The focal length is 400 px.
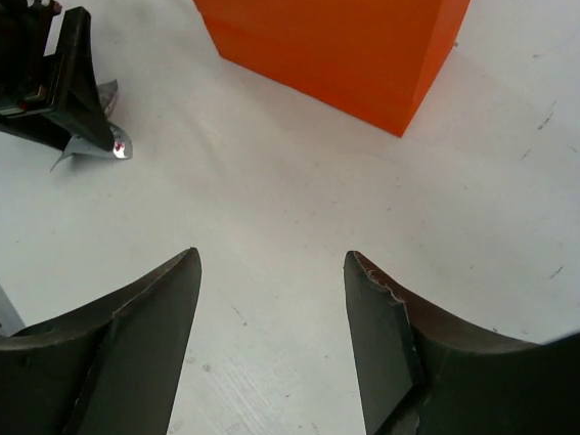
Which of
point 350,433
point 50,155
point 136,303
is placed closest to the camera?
point 136,303

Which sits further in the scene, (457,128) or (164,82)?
(164,82)

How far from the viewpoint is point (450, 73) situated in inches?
14.90

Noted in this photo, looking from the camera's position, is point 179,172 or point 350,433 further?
point 179,172

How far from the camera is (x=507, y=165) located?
0.348 metres

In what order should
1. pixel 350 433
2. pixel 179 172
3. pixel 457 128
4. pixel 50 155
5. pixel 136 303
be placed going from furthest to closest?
pixel 50 155 > pixel 179 172 > pixel 457 128 > pixel 350 433 > pixel 136 303

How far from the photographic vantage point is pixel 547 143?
34.8 centimetres

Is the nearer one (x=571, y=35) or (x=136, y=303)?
(x=136, y=303)

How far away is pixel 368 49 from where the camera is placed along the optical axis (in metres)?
0.283

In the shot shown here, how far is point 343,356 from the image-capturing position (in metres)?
0.323

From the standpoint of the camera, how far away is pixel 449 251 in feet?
1.098

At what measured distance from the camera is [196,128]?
0.398 meters

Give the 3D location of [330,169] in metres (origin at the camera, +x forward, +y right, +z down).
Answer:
(0.368, 0.037, -0.044)

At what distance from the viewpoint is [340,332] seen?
12.94 inches

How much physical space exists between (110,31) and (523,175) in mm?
452

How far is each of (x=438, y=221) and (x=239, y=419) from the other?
23.1 centimetres

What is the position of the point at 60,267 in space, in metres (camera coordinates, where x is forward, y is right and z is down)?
(0.377, -0.218, 0.048)

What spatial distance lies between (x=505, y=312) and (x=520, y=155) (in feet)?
0.451

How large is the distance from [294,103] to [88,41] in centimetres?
18.9

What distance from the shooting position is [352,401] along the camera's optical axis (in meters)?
0.313

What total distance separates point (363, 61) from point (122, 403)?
283mm

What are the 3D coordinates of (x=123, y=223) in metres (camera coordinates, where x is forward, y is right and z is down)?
(0.381, -0.159, 0.006)

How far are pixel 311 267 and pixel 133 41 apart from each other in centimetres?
31.9
